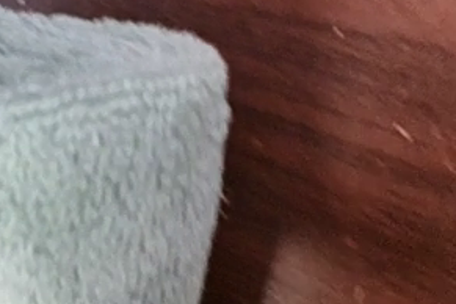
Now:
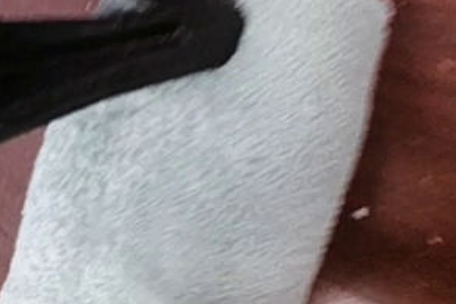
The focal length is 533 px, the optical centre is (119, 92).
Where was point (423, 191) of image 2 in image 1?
out of view
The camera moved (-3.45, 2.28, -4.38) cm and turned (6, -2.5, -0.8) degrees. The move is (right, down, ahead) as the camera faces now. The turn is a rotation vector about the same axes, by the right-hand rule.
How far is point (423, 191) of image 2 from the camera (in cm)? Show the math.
Same point in image 1: out of view, so can't triangulate
Depth: about 12.2 cm
